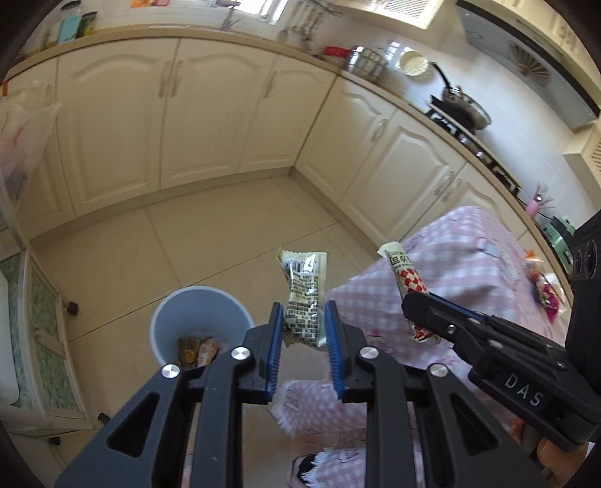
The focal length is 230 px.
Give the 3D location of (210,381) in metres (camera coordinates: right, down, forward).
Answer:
(-0.030, 0.042, 0.062)

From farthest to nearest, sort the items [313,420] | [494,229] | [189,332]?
1. [189,332]
2. [313,420]
3. [494,229]

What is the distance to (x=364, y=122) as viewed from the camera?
40.45 inches

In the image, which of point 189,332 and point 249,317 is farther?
point 189,332

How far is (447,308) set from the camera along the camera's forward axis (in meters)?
0.11

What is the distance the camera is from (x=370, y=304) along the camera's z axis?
0.35 m

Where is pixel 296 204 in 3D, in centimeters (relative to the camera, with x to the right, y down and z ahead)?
(-3.6, -27.7, 134.3)

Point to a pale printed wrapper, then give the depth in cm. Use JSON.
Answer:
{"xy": [304, 285], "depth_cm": 13.5}

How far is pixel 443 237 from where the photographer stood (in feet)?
0.89

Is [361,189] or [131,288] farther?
[361,189]

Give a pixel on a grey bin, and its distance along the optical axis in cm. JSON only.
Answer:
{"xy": [200, 319], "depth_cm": 60.7}

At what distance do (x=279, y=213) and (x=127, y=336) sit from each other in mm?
943

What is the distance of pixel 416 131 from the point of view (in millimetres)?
866

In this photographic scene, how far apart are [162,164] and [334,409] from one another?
1.03 m

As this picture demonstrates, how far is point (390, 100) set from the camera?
87.8cm

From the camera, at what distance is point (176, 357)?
1.881ft

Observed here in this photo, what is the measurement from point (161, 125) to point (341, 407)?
1008 millimetres

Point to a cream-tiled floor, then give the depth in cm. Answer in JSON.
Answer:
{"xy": [210, 240], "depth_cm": 94.3}

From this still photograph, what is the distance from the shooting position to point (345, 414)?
301 mm

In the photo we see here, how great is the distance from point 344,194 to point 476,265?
3.649 feet
